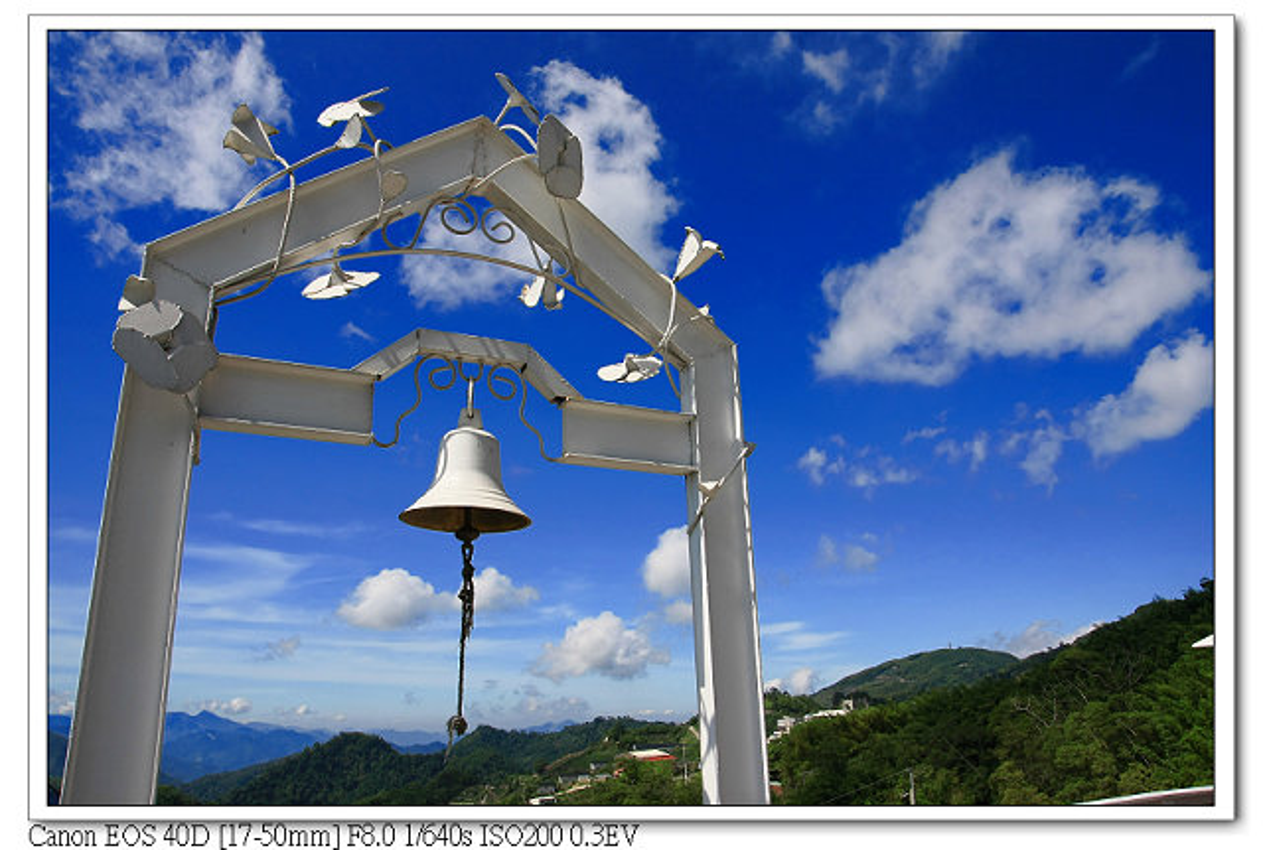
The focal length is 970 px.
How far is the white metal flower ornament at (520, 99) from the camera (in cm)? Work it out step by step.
Edges: (494, 74), (538, 124)
True span ≈ 20.9 cm
Span in the image = √((538 - 494)² + (124 - 74)²) = 67 px
Depth = focal length × true span / span in the image = 970 × 20.9 / 67 = 302.6 cm
